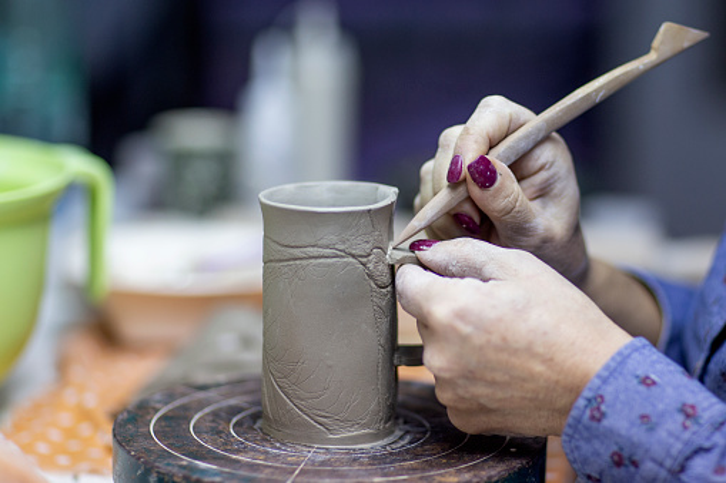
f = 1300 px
3D dist the surface at x=364, y=271 to the surface at x=652, y=326 (centimeters):
24.4
3D dist the wooden pottery tool at x=561, y=116 to the clay mug at x=328, y=315 (centimeters):
15.2
3D dist the surface at x=461, y=355 to the surface at x=512, y=382 (centimeters):
2.5
depth to the wooden pottery tool at x=561, y=116 (centimeters):
63.8
nearer the camera, the clay mug at x=328, y=315 or the surface at x=652, y=326:
clay mug at x=328, y=315
depth of the surface at x=364, y=271 (centimeters):
60.8
the surface at x=512, y=382 depth (from camera) (centimeters):
56.9
the surface at x=461, y=355 camera range (centimeters):
57.2
